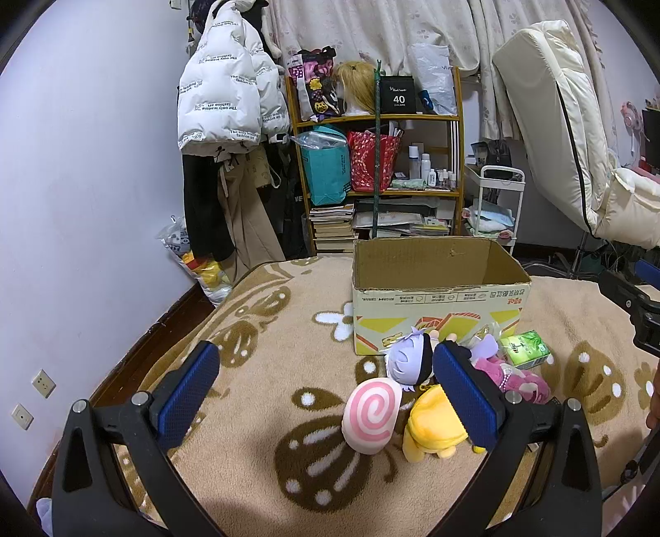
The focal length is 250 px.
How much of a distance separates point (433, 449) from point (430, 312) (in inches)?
6.23

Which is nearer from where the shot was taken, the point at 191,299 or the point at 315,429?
the point at 315,429

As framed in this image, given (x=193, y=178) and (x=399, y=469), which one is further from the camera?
(x=193, y=178)

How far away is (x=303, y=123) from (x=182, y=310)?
1039 millimetres

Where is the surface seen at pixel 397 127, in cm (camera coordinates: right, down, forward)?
(29.0, -57.5, 89.0)

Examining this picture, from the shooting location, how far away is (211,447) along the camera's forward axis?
0.230m

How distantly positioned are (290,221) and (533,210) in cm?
134.7

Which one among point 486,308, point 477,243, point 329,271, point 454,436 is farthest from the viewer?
point 329,271

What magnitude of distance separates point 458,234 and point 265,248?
2.861ft

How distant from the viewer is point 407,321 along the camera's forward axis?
0.294 m

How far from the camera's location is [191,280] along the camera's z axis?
118.9 cm

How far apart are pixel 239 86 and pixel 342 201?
0.636 metres

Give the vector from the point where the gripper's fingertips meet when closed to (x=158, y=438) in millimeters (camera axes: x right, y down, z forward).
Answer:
(-50, 16, -80)

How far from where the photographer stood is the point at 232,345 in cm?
38.8

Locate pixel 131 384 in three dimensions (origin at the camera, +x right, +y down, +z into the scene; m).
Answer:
(-0.844, 0.500, 0.776)

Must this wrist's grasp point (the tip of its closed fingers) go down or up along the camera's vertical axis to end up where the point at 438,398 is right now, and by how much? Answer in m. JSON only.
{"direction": "down", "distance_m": 0.106}

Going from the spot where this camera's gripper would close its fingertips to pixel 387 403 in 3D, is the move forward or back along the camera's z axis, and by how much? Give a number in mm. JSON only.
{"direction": "forward", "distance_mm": 93}

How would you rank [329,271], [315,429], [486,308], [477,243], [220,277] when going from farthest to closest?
[220,277] → [329,271] → [477,243] → [486,308] → [315,429]

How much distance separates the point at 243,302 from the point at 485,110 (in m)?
1.248

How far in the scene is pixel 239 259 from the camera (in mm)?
1126

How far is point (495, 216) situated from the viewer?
2.766 feet

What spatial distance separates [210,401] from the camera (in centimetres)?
29.7

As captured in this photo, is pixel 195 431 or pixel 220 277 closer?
pixel 195 431

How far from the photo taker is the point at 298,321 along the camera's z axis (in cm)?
41.2

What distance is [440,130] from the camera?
3.326 feet

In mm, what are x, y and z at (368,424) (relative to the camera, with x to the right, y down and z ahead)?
(40, 147, 209)

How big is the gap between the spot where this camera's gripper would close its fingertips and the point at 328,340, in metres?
0.248
